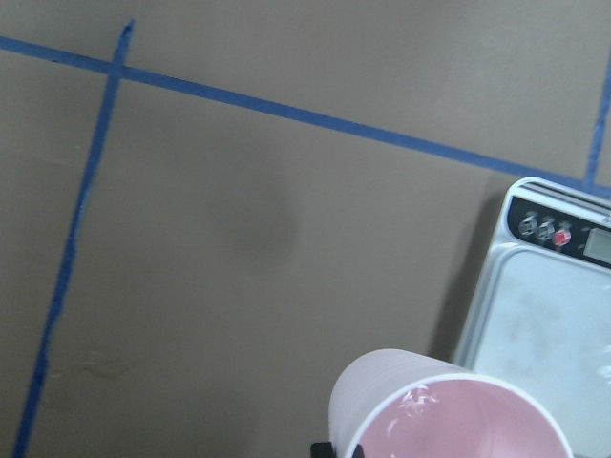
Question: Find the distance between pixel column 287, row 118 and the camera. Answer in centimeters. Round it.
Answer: 36 centimetres from the camera.

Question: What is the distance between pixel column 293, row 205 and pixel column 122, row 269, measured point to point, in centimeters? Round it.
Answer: ~14 centimetres

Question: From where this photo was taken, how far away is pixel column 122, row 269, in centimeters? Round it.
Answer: Roughly 35 centimetres from the viewpoint.

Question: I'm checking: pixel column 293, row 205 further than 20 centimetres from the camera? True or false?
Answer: true

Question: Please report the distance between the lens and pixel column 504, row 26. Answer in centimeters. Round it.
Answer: 37 centimetres.

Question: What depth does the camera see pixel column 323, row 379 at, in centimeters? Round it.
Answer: About 36 centimetres.

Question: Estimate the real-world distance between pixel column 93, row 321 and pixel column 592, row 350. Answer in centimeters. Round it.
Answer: Best guess: 39 centimetres.

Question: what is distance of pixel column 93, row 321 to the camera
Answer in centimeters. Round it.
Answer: Looks like 35 centimetres.

